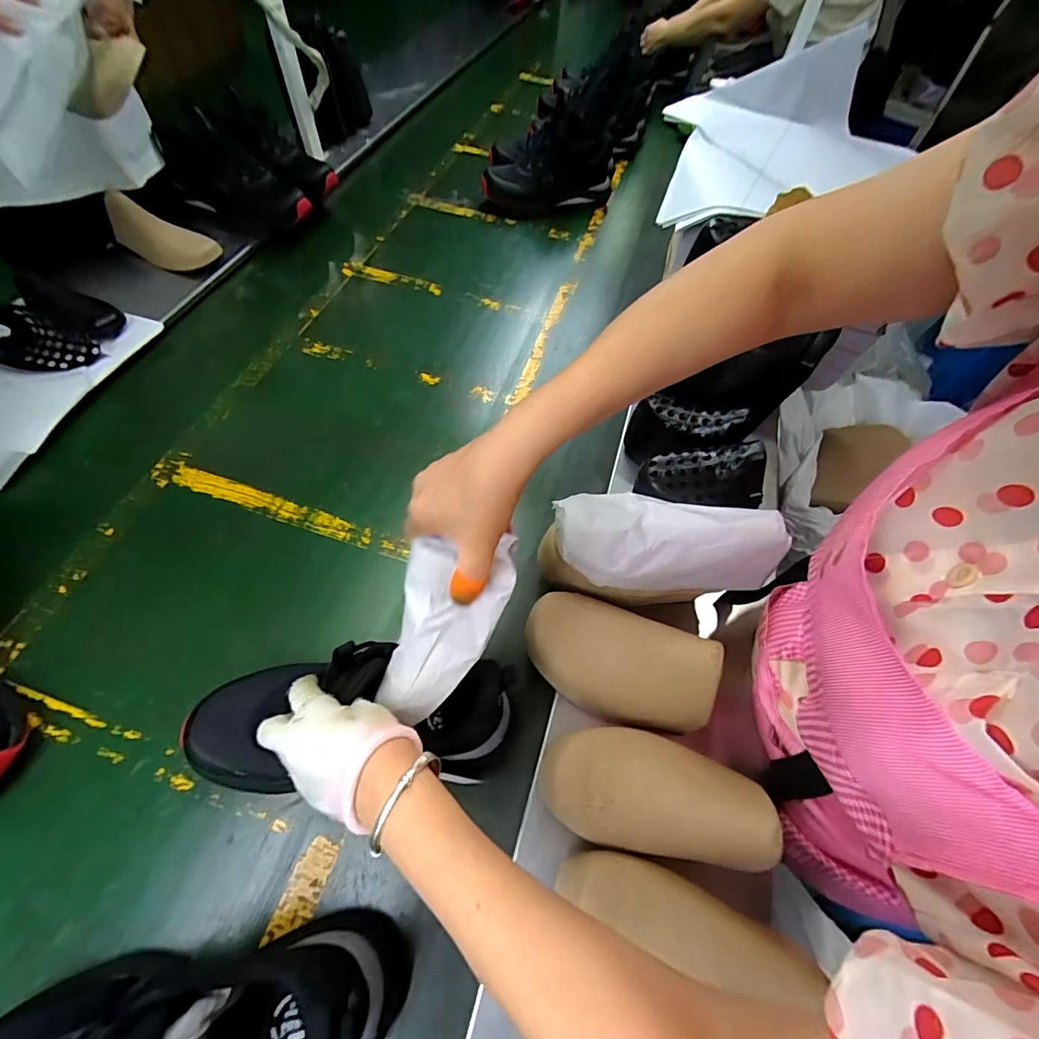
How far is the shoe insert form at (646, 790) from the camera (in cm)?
40.4
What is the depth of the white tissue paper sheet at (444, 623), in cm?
34.9
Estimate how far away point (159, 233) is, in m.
0.852
